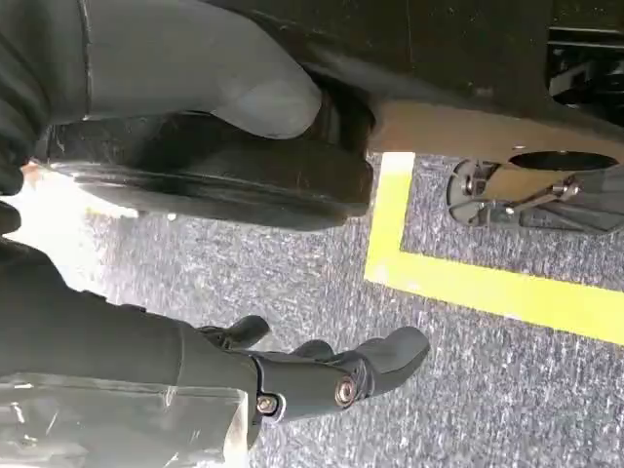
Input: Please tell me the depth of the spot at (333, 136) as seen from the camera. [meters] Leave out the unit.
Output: 0.162
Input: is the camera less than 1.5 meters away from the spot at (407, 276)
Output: yes
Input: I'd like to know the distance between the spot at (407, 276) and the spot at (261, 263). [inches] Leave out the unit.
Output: 15.3
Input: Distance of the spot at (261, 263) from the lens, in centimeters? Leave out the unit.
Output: 101.5
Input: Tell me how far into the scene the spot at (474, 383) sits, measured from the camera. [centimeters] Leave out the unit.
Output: 67.1
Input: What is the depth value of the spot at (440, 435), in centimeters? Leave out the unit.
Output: 70.5
